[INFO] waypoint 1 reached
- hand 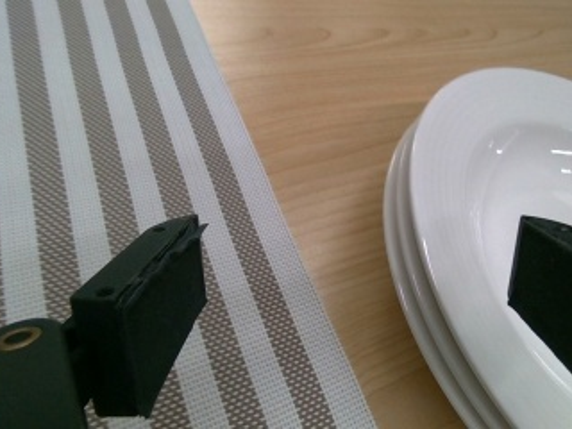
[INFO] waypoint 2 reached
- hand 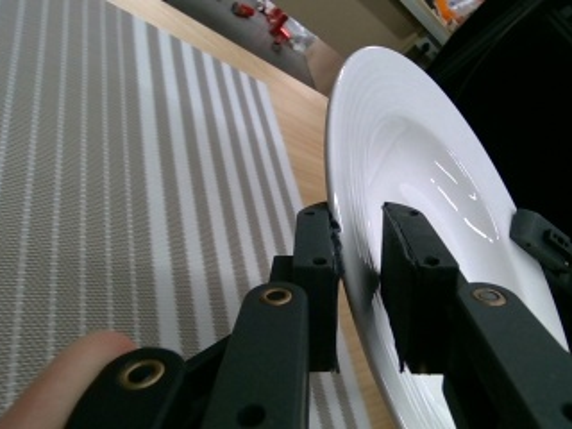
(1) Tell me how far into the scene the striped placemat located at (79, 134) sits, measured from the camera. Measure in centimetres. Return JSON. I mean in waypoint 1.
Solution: {"value_cm": 17.9}
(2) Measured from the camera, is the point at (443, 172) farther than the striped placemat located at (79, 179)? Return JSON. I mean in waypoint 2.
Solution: {"value": false}
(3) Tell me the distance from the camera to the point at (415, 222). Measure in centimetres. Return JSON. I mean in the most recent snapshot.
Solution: {"value_cm": 8.8}
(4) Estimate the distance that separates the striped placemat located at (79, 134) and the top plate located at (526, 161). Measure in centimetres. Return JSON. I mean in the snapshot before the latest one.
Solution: {"value_cm": 21.4}
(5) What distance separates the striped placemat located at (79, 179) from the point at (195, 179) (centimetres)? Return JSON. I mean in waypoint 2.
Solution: {"value_cm": 8.0}
